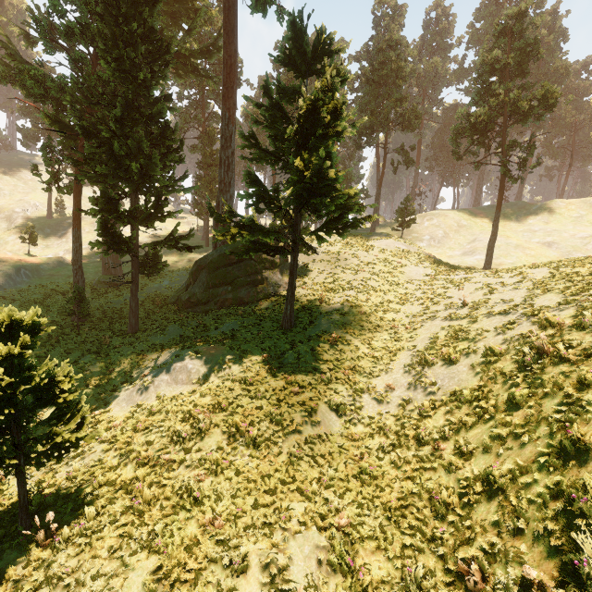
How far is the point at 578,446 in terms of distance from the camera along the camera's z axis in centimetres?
638

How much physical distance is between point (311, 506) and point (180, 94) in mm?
54341

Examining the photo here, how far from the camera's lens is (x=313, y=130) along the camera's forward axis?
14.1 m

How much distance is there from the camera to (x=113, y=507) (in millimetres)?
8141

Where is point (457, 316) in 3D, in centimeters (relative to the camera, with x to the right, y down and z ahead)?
(846, 109, 1552)

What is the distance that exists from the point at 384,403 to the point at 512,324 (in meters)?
6.21

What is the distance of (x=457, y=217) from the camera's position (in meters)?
46.5

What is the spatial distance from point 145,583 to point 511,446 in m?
9.16

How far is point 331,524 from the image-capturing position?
300 inches

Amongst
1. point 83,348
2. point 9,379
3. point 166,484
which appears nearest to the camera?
point 9,379

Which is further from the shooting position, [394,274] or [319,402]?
[394,274]

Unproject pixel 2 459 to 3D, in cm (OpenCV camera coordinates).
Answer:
(-672, 374, 677)

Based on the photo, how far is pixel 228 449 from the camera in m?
9.79

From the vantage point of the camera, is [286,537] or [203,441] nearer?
[286,537]

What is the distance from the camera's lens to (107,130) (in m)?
17.5

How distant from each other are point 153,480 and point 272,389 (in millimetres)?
5197

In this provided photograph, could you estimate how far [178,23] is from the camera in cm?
3161

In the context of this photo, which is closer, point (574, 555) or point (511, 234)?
point (574, 555)

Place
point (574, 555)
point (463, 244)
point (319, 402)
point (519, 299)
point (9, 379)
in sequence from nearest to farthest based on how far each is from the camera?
point (574, 555) → point (9, 379) → point (319, 402) → point (519, 299) → point (463, 244)

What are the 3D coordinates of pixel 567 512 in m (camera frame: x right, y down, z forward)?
(5.29, 4.23, 5.77)

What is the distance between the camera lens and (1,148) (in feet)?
209

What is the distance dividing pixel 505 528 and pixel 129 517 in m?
9.06

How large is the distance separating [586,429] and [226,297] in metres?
21.7
